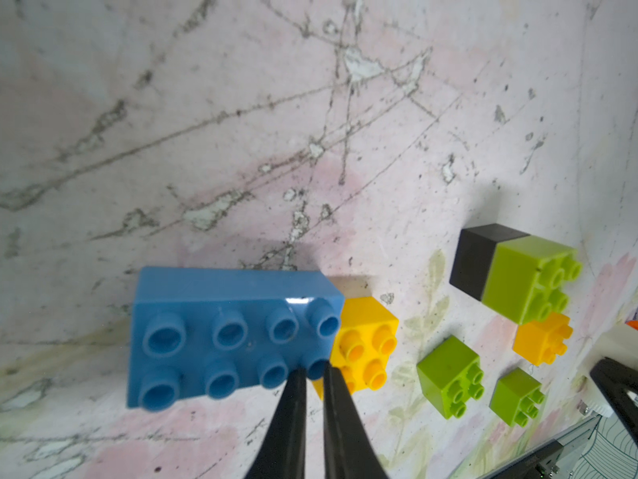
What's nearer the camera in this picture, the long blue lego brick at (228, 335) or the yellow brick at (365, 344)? long blue lego brick
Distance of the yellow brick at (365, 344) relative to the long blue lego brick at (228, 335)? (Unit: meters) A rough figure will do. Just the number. 0.05
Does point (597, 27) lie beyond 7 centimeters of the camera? Yes.
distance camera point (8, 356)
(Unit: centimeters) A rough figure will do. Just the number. 7
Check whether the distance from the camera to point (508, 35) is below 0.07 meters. No.
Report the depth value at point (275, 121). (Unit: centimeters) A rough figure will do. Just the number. 8
